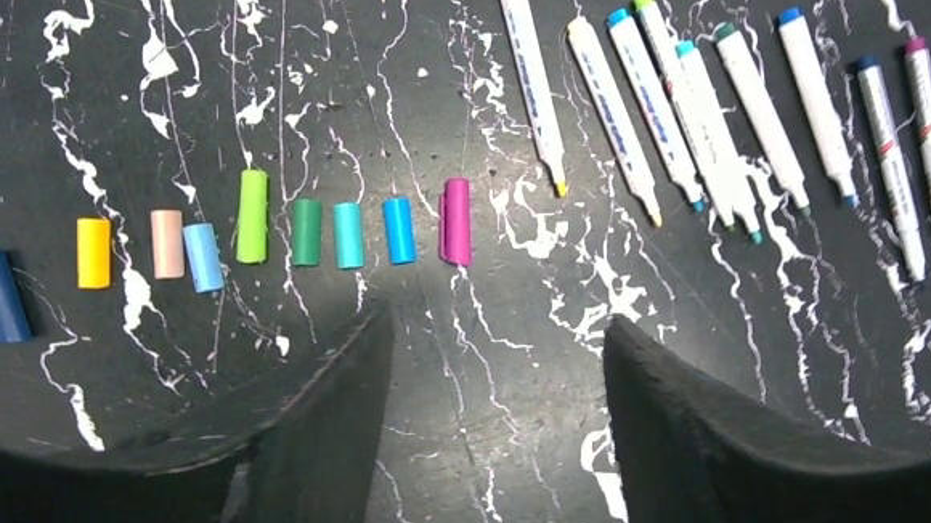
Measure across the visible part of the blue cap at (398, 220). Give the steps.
Actual size ≈ 3.2 cm
Opposite edges: (395, 197), (404, 264)
Apparent size = √((404 − 395)² + (264 − 197)²) = 68 px
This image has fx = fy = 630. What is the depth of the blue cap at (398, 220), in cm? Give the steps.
Depth = focal length × actual size / apparent size = 630 × 3.2 / 68 = 29.6 cm
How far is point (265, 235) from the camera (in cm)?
28.7
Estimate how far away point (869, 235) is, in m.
0.351
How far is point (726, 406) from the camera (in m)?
0.089
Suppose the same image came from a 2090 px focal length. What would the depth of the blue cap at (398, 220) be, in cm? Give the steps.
Depth = focal length × actual size / apparent size = 2090 × 3.2 / 68 = 98.4 cm
